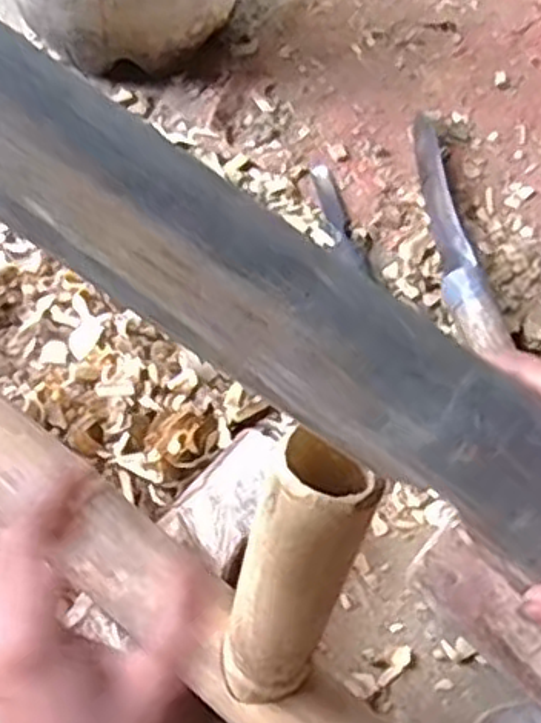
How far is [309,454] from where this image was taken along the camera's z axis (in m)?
0.39

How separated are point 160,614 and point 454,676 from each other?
0.722ft

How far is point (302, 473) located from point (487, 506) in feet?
0.27

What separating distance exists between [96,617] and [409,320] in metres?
0.33

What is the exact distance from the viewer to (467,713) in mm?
615

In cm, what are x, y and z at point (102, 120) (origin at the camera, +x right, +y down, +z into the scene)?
(-6.2, -8.8, 33.2)

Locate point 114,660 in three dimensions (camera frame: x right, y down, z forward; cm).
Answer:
(-5.1, 9.8, 29.6)

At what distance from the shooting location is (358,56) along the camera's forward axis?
0.95m

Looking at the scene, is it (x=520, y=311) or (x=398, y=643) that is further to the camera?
(x=520, y=311)

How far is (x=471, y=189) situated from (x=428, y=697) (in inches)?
18.20

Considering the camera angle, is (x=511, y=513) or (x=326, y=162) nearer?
(x=511, y=513)

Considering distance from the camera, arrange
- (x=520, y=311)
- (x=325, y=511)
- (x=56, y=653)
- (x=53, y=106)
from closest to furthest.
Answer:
1. (x=56, y=653)
2. (x=53, y=106)
3. (x=325, y=511)
4. (x=520, y=311)

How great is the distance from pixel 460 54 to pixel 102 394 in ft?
1.78

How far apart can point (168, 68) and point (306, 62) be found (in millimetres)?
144

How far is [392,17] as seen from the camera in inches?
38.88

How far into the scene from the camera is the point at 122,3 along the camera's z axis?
0.82 m

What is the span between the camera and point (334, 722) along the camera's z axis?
520 millimetres

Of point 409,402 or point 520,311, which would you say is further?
point 520,311

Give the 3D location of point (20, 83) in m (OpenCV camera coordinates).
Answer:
(-0.090, -0.100, 0.327)

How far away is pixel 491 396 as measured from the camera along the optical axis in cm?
33.9

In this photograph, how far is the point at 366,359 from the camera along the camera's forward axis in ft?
1.09

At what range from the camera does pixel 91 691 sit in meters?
0.29

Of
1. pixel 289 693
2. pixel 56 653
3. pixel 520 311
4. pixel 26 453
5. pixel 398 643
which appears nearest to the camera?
pixel 56 653
